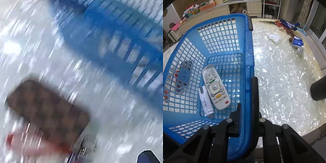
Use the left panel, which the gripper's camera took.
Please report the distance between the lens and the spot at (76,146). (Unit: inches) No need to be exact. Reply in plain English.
From the viewpoint of this photo, the spot at (76,146) is 8 inches away.
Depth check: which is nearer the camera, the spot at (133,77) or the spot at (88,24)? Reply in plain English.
When the spot at (133,77) and the spot at (88,24) are compared by distance to the camera, the closer is the spot at (88,24).
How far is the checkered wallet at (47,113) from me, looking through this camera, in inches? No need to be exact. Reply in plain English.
The checkered wallet at (47,113) sits 9 inches from the camera.
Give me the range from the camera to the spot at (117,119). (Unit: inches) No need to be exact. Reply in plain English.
In camera coordinates, the spot at (117,119) has a depth of 10 inches.
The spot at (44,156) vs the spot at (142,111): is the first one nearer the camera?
yes
